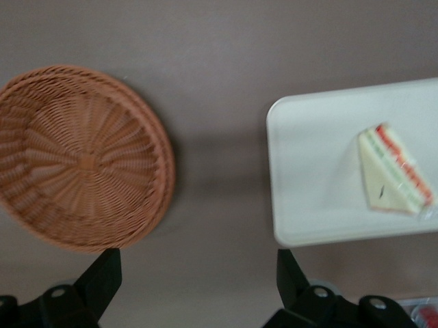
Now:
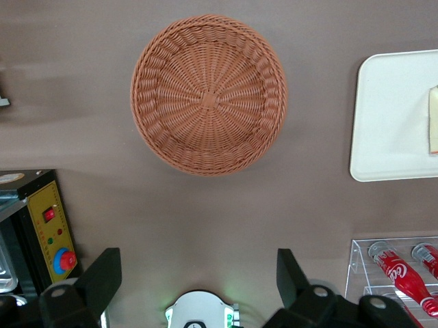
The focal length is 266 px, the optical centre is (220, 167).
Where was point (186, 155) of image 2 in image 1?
[71, 227]
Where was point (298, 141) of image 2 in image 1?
[207, 202]
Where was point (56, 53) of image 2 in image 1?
out of view
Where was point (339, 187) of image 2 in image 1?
[267, 251]
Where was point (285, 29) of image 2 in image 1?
[171, 73]
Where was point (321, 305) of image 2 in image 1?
on the gripper
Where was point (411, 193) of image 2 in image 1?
[356, 253]
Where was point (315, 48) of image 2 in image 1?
[211, 93]
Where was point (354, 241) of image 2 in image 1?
hidden
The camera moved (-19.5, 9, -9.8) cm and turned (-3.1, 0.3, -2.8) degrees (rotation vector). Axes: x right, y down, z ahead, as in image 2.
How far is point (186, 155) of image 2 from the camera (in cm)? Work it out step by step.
In image 1: (71, 227)
Lens distortion: small
Corrected for the turn = (71, 227) rotated by (3.1, -0.3, 2.8) degrees = (68, 205)
Shift in x = 68 - 186 = -118 px
Pixels from centre = 68 - 220 = -152 px
Depth = (focal length * move right - pixels from centre * move ahead) / shift = (266 * (-19.5) - (-152) * (-9.8)) / (-118) = (-5187 - 1489.6) / (-118) = -6676.6 / (-118) = 56.6 cm
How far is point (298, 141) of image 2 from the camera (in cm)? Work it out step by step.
In image 1: (207, 202)
Lens distortion: small
Corrected for the turn = (207, 202) rotated by (3.1, -0.3, 2.8) degrees = (204, 187)
Shift in x = 204 - 298 = -94 px
Pixels from centre = 204 - 220 = -16 px
Depth = (focal length * move right - pixels from centre * move ahead) / shift = (266 * (-19.5) - (-16) * (-9.8)) / (-94) = (-5187 - 156.8) / (-94) = -5343.8 / (-94) = 56.8 cm
